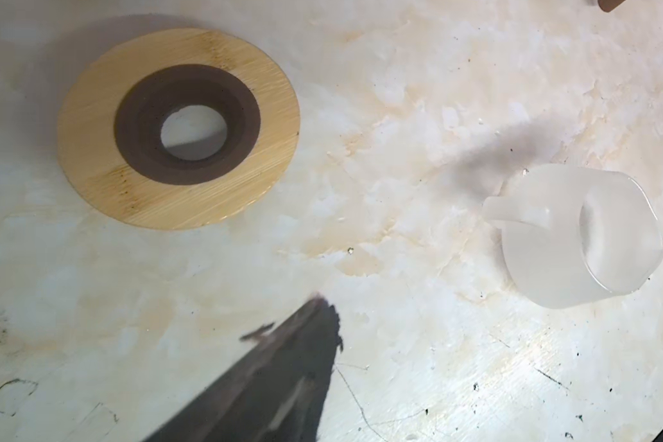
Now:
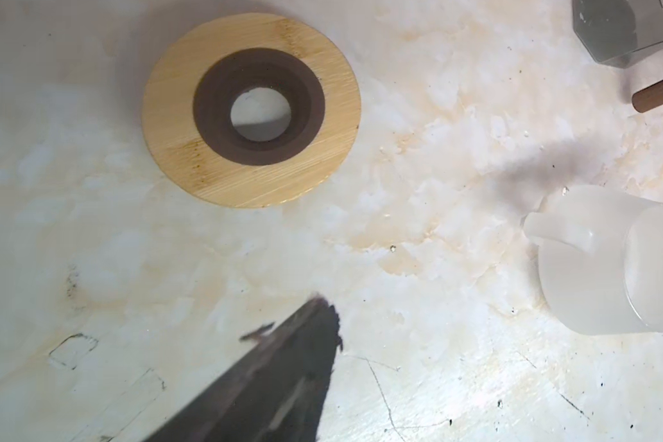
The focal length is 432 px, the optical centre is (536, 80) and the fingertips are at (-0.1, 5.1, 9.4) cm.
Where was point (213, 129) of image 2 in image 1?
[140, 153]
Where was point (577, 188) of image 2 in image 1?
[537, 168]
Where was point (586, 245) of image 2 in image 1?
[543, 222]
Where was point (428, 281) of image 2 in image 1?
[390, 277]
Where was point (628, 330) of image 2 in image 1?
[596, 298]
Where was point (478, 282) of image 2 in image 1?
[443, 273]
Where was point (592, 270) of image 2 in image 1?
[552, 245]
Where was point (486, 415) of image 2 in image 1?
[462, 399]
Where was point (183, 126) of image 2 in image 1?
[105, 153]
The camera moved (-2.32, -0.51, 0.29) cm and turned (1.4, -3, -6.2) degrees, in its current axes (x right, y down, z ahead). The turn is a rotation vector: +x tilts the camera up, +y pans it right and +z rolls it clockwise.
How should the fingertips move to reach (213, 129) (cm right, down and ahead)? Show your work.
Same point in image 1: (140, 153)
Lens distortion: small
Without the rotation = (140, 153) rotated by (-1.4, 3, 6.2) degrees = (173, 120)
Disparity in x = 173 - 213 = -40 px
Pixels from centre = 173 - 536 = -363 px
Depth = (focal length × move right - pixels from centre × move ahead) / disparity = (432 × (-2.32) - (-363) × 0.29) / (-40) = (-1002.24 - (-105.27)) / (-40) = -896.97 / (-40) = 22.4 cm
Right of the camera = (x - centre x) × depth / focal length = (213 - 536) × 22.4 / 432 = -16.7 cm
Down from the camera = (y - centre y) × depth / focal length = (129 - 80) × 22.4 / 432 = 2.5 cm
From the fingertips = (right, down, depth) - fingertips = (-16.7, 2.5, 22.4) - (-0.1, 5.1, 9.4) = (-16.6, -2.6, 13.0) cm
Between the fingers? no
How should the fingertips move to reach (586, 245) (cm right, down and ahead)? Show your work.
Same point in image 1: (543, 222)
Lens distortion: small
Without the rotation = (543, 222) rotated by (-1.4, 3, 6.2) degrees = (550, 235)
Disparity in x = 550 - 586 = -36 px
Pixels from centre = 550 - 536 = 14 px
Depth = (focal length × move right - pixels from centre × move ahead) / disparity = (432 × (-2.32) - 14 × 0.29) / (-36) = (-1002.24 - 4.06) / (-36) = -1006.3 / (-36) = 28.0 cm
Right of the camera ≈ 3.2 cm
Down from the camera ≈ 10.1 cm
From the fingertips = (right, down, depth) - fingertips = (3.2, 10.1, 28.0) - (-0.1, 5.1, 9.4) = (3.3, 5.0, 18.6) cm
Between the fingers? no
